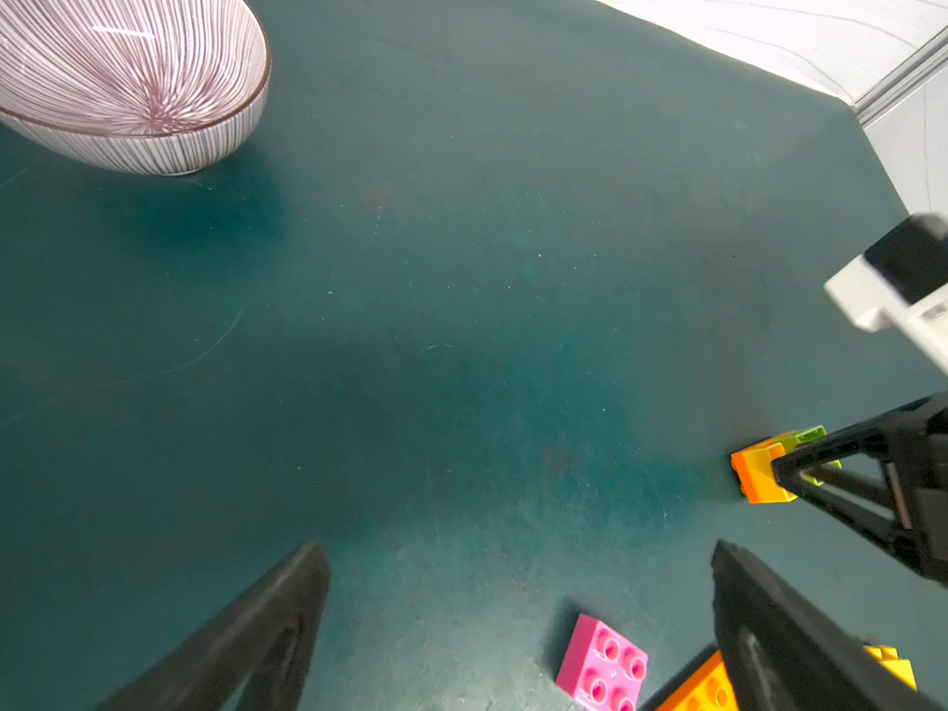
- Quick one: in the hand's frame, is the striped bowl at <132, 85> up or down from the tool line, and how far?
[a] 108 mm up [b] 108 mm down
- a
- Alignment to the magenta brick at <602, 675>, two components please: lateral and vertical.
[a] 36 mm to the left, then 121 mm down [b] 36 mm to the left, then 121 mm up [c] 36 mm to the right, then 121 mm up [d] 36 mm to the right, then 121 mm down
- d
- Along the direction of approach, how far does the striped bowl at <132, 85> lie ahead of the tips?
[a] 39 mm [b] 178 mm [c] 64 mm [d] 107 mm
- b
- The magenta brick at <602, 675> — how far ahead of the fingertips along the approach axis?
[a] 17 mm [b] 36 mm
- b
